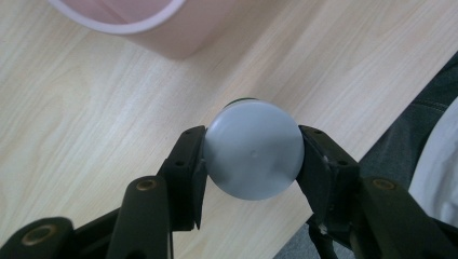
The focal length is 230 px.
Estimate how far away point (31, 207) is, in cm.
20.9
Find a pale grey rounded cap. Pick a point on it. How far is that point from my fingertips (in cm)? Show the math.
Where the fingertips would meet: pixel (250, 143), depth ≈ 11.2 cm
Pale grey rounded cap: pixel (254, 149), depth ≈ 9.0 cm
Ahead = object depth − fingertip depth = 9.0 − 11.2 = -2.2 cm
Right of the fingertips ≈ -0.1 cm
Down from the fingertips ≈ 0.1 cm
Straight-line distance = √(ahead² + right² + down²) = √((-2.2)² + (-0.1)² + 0.1²) = 2.2 cm
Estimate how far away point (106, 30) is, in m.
0.075
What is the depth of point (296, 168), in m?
0.093
